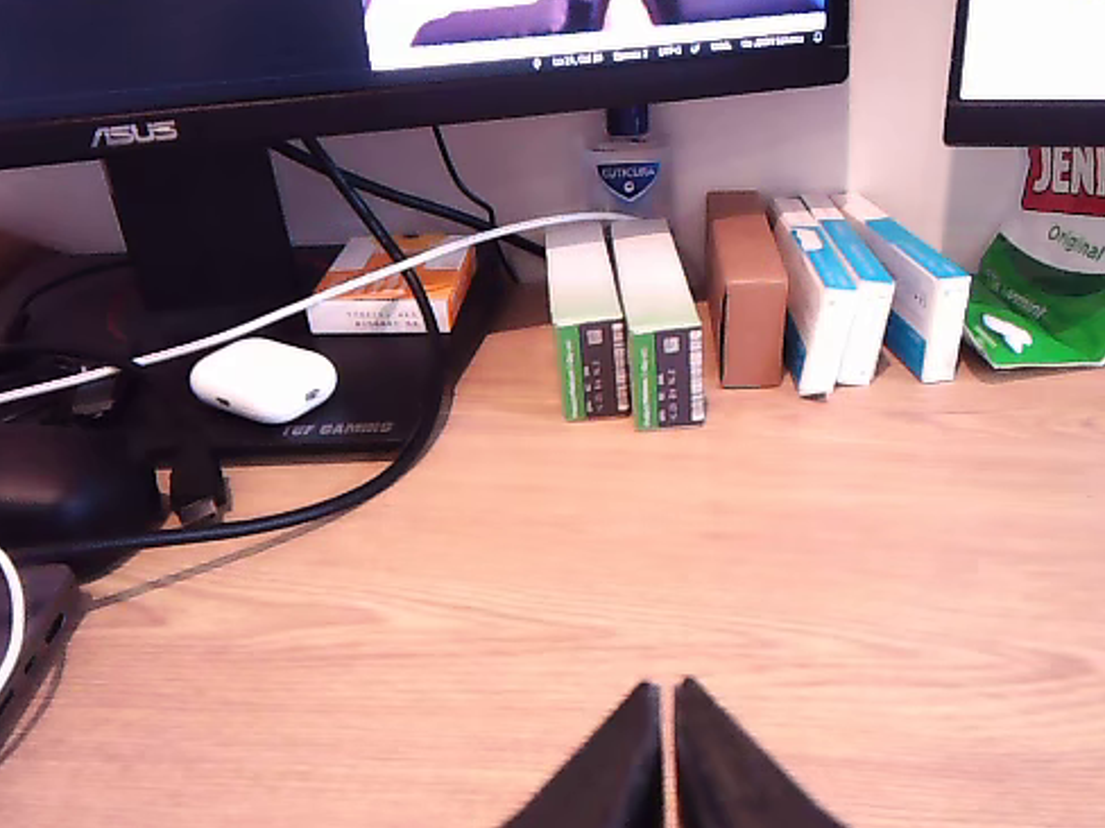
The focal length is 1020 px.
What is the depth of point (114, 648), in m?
0.344
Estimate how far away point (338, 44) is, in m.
0.434
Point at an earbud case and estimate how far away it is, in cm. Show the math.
Position in the image: (266, 376)
Endpoints: (197, 363), (326, 397)
Size in the image = √((326 − 197)² + (397 − 363)²) = 133 px
True size ≈ 6.1 cm
Depth = focal length × true size ÷ size in the image = 1020 × 6.1 ÷ 133 = 46.8 cm
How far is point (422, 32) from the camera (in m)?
0.439
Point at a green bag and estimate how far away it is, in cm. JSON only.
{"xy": [1069, 272], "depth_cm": 52.4}
